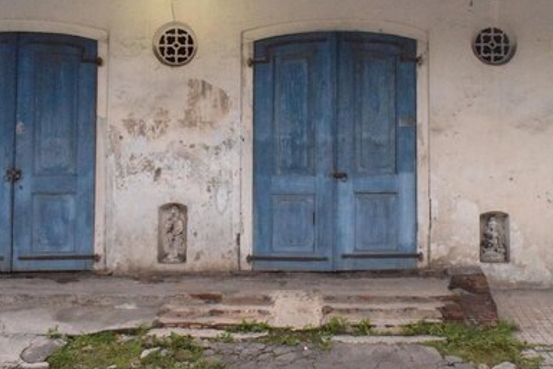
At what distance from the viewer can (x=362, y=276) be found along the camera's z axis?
7256 mm

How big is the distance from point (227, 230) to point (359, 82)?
207 cm

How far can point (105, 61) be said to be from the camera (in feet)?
24.8

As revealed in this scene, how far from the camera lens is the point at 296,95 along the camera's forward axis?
7414 millimetres

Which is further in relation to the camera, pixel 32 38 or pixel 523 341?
pixel 32 38

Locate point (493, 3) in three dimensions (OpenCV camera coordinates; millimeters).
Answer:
(2267, -1892, 7231)

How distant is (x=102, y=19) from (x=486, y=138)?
420 centimetres

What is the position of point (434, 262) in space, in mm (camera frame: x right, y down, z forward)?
(1635, 802, 7288)

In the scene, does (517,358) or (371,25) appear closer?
(517,358)

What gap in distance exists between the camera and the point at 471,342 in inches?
224

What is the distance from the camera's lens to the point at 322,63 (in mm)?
7343

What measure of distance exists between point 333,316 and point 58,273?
3.15 meters

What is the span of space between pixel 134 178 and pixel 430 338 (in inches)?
138

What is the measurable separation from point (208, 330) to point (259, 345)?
510mm

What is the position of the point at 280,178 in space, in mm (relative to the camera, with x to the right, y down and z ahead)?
(48, -61, 7409)

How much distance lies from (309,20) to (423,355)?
3.62 m

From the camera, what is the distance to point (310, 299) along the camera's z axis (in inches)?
254

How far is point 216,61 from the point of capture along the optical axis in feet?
24.4

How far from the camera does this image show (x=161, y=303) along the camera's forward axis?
6.51m

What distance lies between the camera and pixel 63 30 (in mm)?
7554
